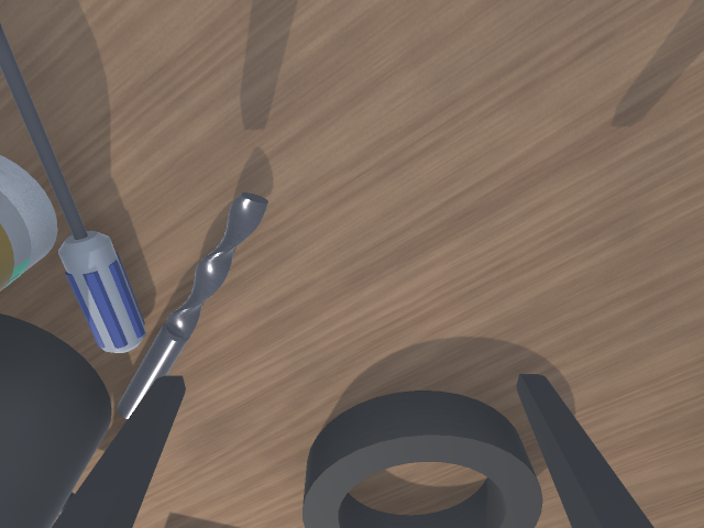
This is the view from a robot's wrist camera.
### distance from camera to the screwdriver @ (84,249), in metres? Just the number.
0.145

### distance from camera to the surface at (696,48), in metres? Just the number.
0.130

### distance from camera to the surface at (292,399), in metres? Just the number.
0.198

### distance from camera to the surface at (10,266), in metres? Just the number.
0.135

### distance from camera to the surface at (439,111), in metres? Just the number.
0.138

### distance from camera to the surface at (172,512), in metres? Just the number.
0.237

